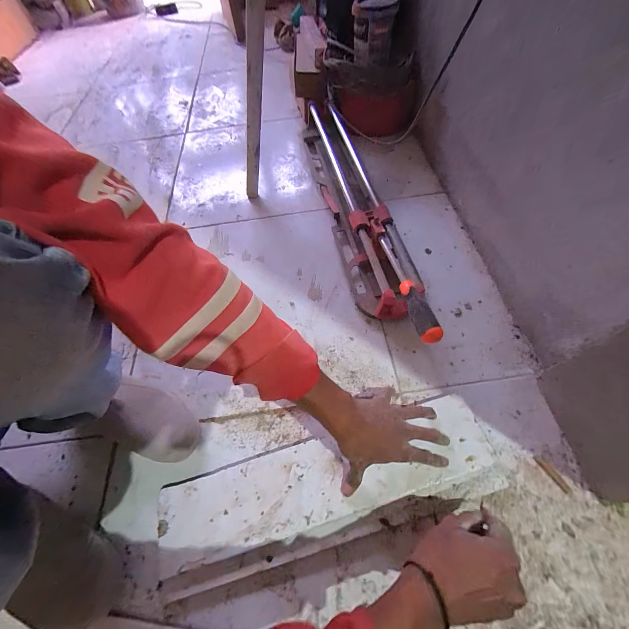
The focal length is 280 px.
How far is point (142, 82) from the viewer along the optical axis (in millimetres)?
1375

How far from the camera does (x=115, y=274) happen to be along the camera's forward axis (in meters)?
0.20

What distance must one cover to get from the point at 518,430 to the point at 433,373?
5.83 inches

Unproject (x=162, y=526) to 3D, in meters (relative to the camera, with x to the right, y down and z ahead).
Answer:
(-0.217, 0.306, 0.393)

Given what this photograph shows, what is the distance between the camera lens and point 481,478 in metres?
0.40

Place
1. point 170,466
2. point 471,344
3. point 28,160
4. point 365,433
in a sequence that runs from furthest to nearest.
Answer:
point 471,344 > point 170,466 > point 365,433 > point 28,160

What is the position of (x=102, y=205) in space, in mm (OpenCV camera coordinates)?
(-144, -74, 187)

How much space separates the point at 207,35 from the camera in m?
1.61

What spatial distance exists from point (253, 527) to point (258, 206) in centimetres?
74.0

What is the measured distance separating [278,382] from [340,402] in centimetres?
8.5

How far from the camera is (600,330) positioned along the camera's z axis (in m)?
0.37

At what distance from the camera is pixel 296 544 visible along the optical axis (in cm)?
37.6

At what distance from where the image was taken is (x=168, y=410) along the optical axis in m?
0.45

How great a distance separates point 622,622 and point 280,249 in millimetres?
787

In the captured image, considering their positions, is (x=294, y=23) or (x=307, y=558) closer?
(x=307, y=558)

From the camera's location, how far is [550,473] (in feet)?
1.35

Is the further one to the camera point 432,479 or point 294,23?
point 294,23

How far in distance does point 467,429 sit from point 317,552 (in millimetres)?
281

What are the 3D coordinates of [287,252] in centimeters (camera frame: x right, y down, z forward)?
(-6.6, -15.1, 67.8)

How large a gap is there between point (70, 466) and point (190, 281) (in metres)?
0.47

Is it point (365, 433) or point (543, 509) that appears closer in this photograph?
point (365, 433)

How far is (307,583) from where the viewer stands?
1.205ft

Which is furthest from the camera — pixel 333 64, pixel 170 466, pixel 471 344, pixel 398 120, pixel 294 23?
pixel 294 23
